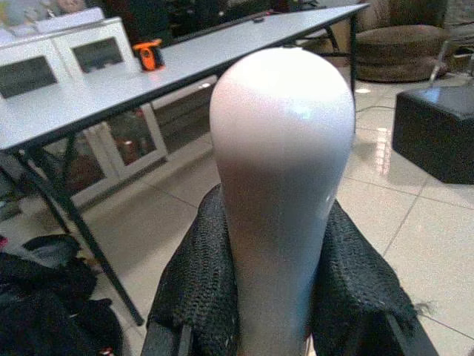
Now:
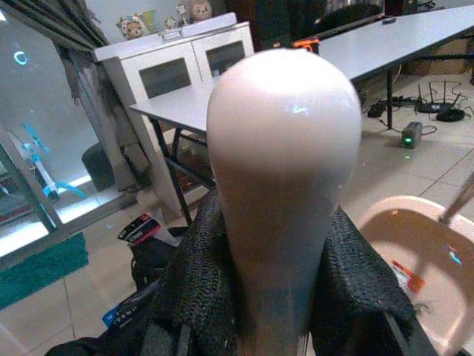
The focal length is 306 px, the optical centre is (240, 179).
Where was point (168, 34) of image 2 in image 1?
[21, 30]
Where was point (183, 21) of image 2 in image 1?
[48, 14]
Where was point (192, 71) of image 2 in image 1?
[58, 69]
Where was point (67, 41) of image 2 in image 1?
out of view
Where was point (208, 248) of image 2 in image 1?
on the gripper
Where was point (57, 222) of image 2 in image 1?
out of view
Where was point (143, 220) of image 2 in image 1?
out of view
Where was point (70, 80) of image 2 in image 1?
out of view
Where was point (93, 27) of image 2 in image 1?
out of view
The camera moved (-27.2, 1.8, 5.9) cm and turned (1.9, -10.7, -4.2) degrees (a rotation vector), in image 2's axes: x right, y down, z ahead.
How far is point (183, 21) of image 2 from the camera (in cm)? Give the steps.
Same point in image 1: (48, 14)
Lens distortion: small
With the camera's turn undone = (48, 14) rotated by (-1.9, 10.7, 4.2) degrees = (133, 30)
Disparity in x = 133 - 183 = -50 px
Pixels from centre = 133 - 240 = -107 px
Depth = (focal length * move right - pixels from centre * move ahead) / disparity = (306 * (-27.2) - (-107) * 5.9) / (-50) = (-8323.2 - (-631.3)) / (-50) = -7691.9 / (-50) = 153.8 cm
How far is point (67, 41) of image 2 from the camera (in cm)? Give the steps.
Same point in image 1: out of view, so can't triangulate
Estimated depth: about 130.0 cm
